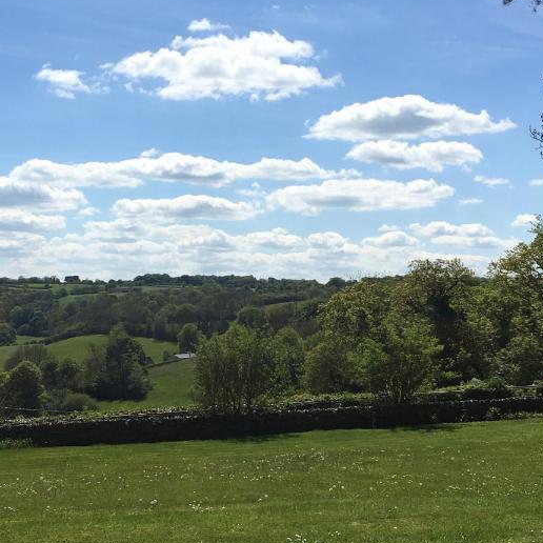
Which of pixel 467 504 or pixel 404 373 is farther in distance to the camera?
pixel 404 373

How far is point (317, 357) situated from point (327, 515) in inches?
1633

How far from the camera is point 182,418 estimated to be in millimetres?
32737

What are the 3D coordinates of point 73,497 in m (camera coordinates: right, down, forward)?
(-4.25, 4.84, 16.06)

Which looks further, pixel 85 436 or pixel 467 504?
pixel 85 436

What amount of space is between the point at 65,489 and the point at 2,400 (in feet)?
96.8

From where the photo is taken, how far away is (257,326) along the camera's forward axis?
3701cm

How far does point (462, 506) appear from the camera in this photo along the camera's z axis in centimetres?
1341

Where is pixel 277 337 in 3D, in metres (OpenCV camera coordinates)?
(0.25, 3.26, 37.78)

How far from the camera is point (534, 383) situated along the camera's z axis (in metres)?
38.6

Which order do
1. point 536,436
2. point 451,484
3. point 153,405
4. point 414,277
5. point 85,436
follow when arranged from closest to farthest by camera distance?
1. point 451,484
2. point 536,436
3. point 85,436
4. point 414,277
5. point 153,405

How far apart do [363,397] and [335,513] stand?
22307mm

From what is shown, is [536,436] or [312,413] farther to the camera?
[312,413]

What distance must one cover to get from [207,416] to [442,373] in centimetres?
1169

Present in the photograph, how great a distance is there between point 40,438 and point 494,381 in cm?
2126

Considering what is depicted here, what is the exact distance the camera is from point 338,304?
60.2 m

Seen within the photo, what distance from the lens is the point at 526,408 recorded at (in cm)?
3440

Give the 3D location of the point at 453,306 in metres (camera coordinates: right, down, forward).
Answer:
(13.10, 2.60, 56.61)

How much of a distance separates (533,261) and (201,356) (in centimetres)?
2923

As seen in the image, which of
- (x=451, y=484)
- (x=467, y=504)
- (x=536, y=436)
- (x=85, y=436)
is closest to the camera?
(x=467, y=504)

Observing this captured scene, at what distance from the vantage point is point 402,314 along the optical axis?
5600 centimetres

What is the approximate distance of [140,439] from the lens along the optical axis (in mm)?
31732

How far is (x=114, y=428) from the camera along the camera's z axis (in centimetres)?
3173
